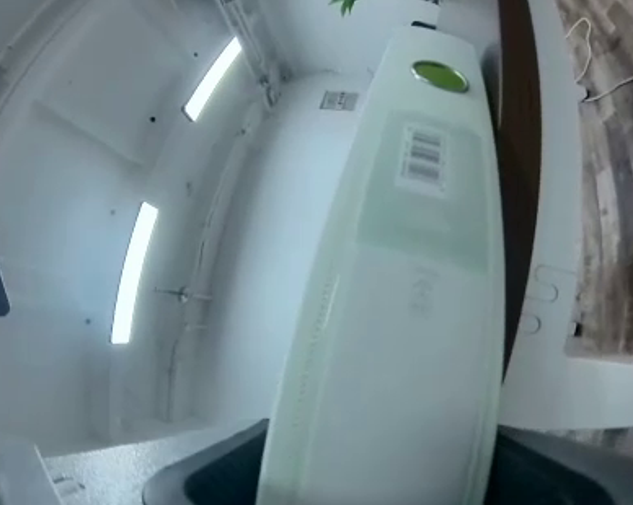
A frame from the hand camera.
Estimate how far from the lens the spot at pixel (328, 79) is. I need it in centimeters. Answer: ~414.2 centimeters
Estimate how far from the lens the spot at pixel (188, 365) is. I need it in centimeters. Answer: ~315.6 centimeters
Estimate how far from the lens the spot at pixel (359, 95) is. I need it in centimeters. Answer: ~390.6 centimeters
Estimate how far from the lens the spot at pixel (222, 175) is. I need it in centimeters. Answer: ~342.8 centimeters
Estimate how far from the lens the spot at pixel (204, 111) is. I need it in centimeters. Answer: ~323.6 centimeters
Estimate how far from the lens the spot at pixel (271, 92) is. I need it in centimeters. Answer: ~407.0 centimeters
